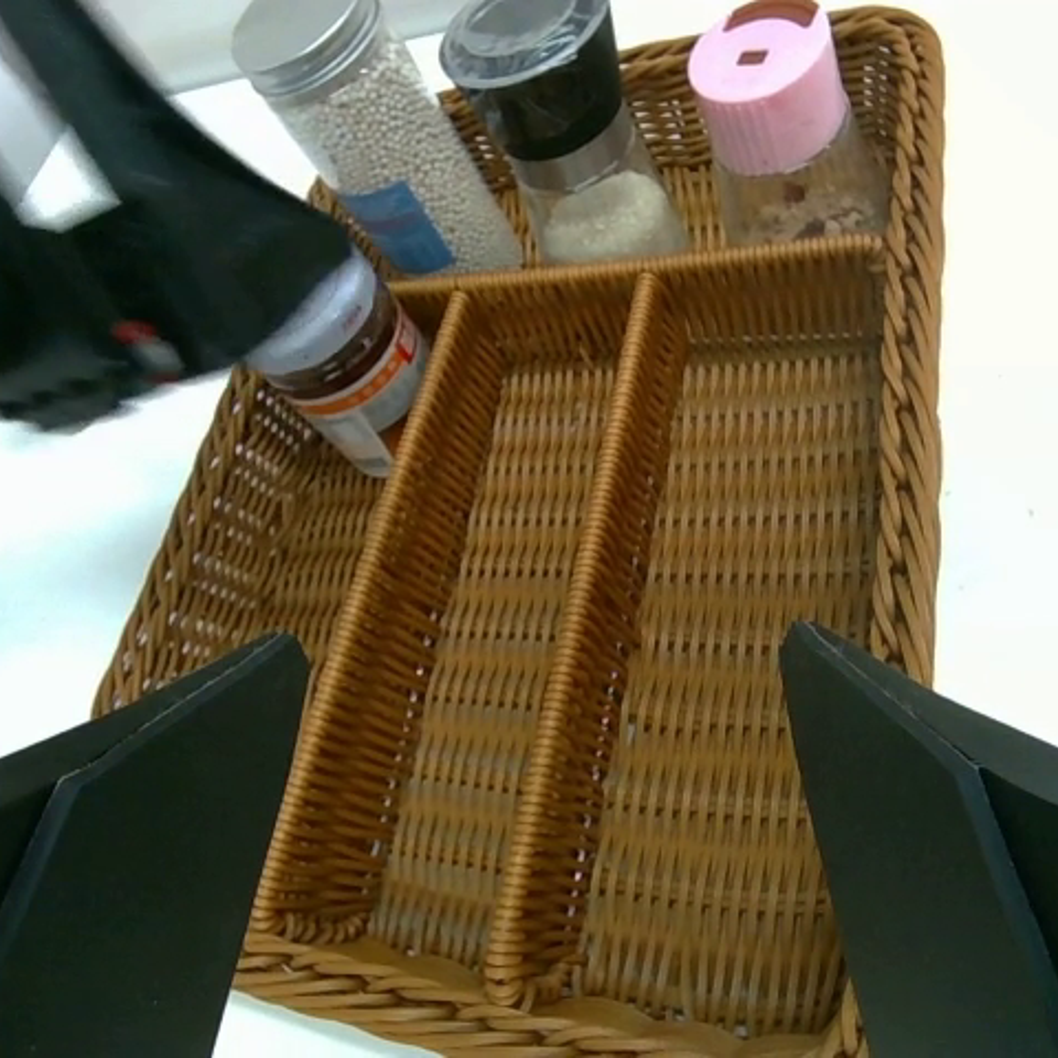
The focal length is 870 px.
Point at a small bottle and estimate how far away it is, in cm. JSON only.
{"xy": [799, 175], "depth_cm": 29.5}
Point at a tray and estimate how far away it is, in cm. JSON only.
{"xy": [545, 849], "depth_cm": 25.4}
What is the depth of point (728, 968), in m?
0.26
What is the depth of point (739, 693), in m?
0.30
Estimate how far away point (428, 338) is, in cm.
39.3
